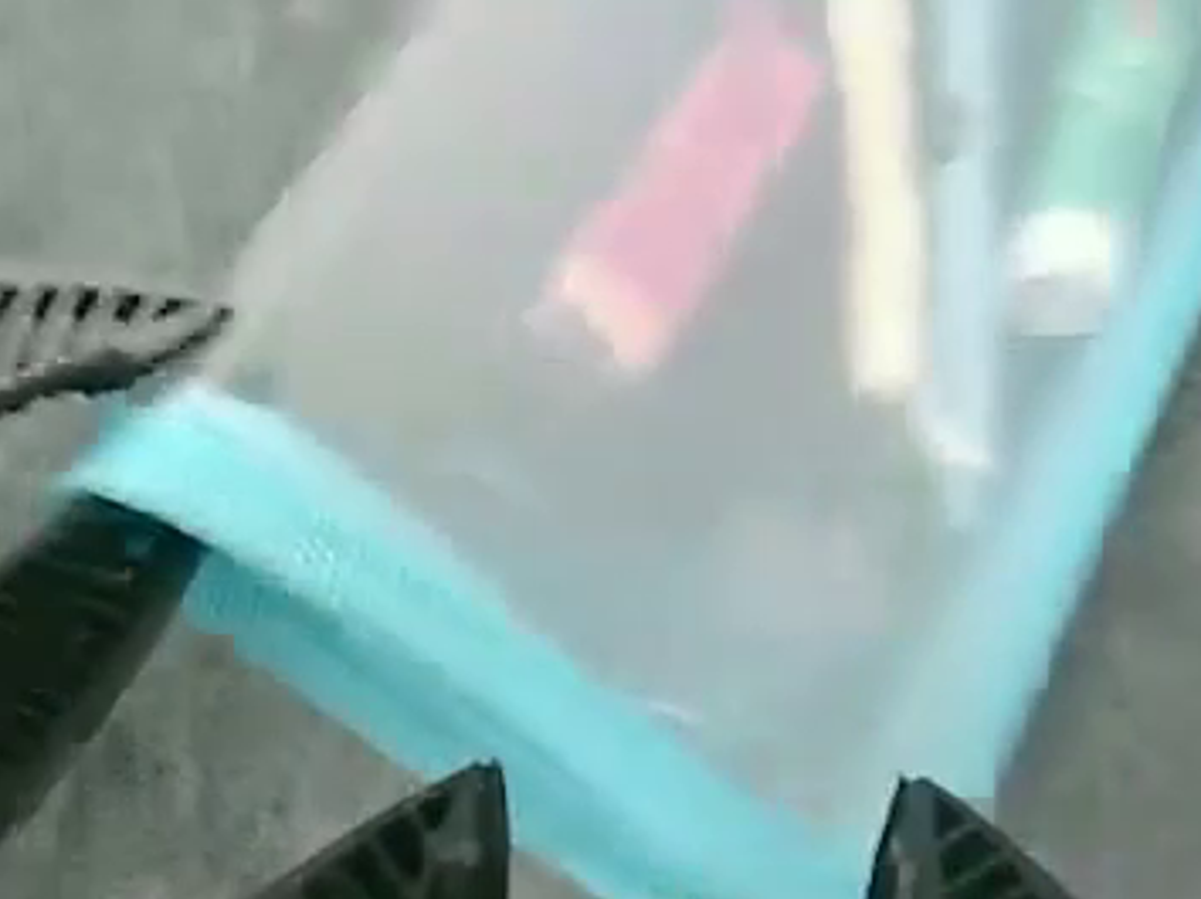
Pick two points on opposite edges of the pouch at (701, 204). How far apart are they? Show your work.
True span ≈ 14.7 cm
Opposite edges: (426, 5), (1118, 507)
Span in pixels = sqrt((1118 - 426)^2 + (507 - 5)^2) = 855 px
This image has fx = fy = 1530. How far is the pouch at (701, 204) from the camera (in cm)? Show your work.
Distance = focal length * true span / span in pixels = 1530 * 14.7 / 855 = 26.3 cm
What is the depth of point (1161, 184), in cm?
27.2
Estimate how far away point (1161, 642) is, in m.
0.28
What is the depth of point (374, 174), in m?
0.24
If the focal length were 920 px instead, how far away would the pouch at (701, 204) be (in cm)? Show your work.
Distance = focal length * true span / span in pixels = 920 * 14.7 / 855 = 15.8 cm
